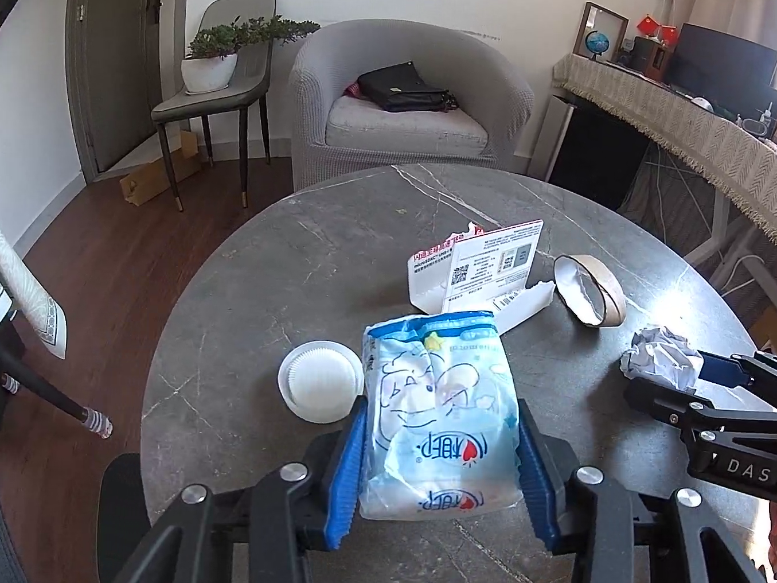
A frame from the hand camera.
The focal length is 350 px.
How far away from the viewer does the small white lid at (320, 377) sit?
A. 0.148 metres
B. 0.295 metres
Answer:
A.
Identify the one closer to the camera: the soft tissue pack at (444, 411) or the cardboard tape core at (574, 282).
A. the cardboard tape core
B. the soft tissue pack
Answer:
B.
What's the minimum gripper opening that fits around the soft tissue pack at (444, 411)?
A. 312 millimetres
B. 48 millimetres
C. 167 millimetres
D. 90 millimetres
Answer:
B.
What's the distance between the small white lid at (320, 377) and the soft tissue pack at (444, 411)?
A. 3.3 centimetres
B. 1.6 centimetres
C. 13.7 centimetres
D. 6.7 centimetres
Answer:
D.
